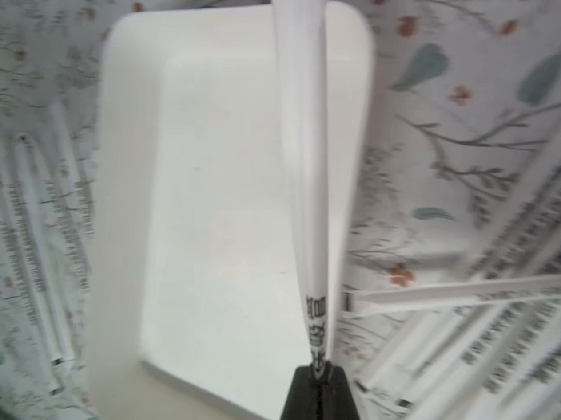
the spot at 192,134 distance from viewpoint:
9.4 in.
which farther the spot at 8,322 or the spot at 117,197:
The spot at 8,322.
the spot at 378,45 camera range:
6.9 in.
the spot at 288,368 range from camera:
8.2 in.
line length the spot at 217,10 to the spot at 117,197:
5.7 in.
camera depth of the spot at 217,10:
7.9 in.
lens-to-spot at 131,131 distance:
9.8 in.
